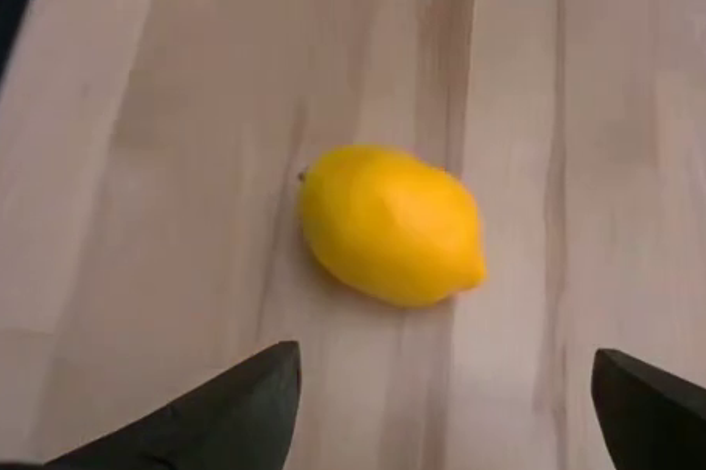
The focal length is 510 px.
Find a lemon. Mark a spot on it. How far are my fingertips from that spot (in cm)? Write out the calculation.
Where the fingertips would meet: at (454, 365), depth ~ 10.9 cm
Lemon: at (387, 210), depth ~ 15.5 cm
Forward = object depth - fingertip depth = 15.5 - 10.9 = 4.6 cm
Right of the fingertips ~ -1.6 cm
Down from the fingertips ~ -3.9 cm
Straight-line distance = sqrt(forward**2 + right**2 + down**2) = sqrt(4.6**2 + (-1.6)**2 + (-3.9)**2) = 6.2 cm
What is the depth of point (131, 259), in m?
0.184
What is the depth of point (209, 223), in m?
0.192
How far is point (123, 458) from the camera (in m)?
0.059
